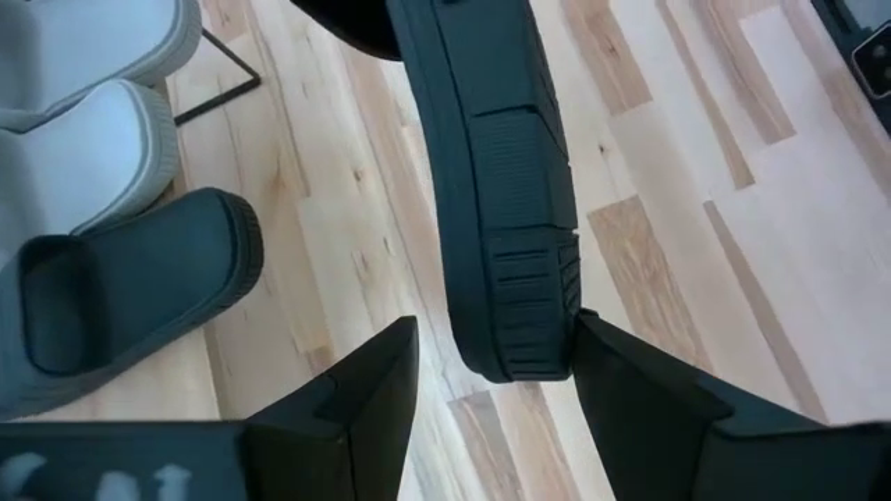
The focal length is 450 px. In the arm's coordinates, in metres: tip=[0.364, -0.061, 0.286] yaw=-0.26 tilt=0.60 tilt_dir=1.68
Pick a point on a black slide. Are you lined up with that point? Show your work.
Black slide: pixel (113, 290)
Spot straight below the gripper: (491, 333)
Offset right in the image ≈ -0.265 m
Offset up in the image ≈ 0.034 m
Image right, in the arm's axes = (cos(yaw), sin(yaw)) = (cos(-0.26), sin(-0.26)) = (0.966, -0.257)
Image up, in the arm's axes = (-sin(yaw), cos(yaw)) = (0.257, 0.966)
Move = offset right · image right + offset up · image up = -0.265 · (0.966, -0.257) + 0.034 · (0.257, 0.966) = (-0.247, 0.101) m
New position = tip + move = (0.364, -0.061) + (-0.247, 0.101) = (0.117, 0.040) m
Length of the move = √((-0.247)² + 0.101²) = 0.267 m
Lined up (within 0.02 m)? 0.267 ≥ 0.02, so no
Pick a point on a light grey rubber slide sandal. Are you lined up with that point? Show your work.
Light grey rubber slide sandal: pixel (88, 167)
Spot straight below the gripper: (491, 333)
Offset right in the image ≈ -0.287 m
Offset up in the image ≈ 0.116 m
Image right, in the arm's axes = (cos(yaw), sin(yaw)) = (cos(-0.26), sin(-0.26)) = (0.966, -0.257)
Image up, in the arm's axes = (-sin(yaw), cos(yaw)) = (0.257, 0.966)
Move = offset right · image right + offset up · image up = -0.287 · (0.966, -0.257) + 0.116 · (0.257, 0.966) = (-0.247, 0.186) m
New position = tip + move = (0.364, -0.061) + (-0.247, 0.186) = (0.117, 0.125) m
Length of the move = √((-0.247)² + 0.186²) = 0.309 m
Lined up (within 0.02 m)? 0.309 ≥ 0.02, so no
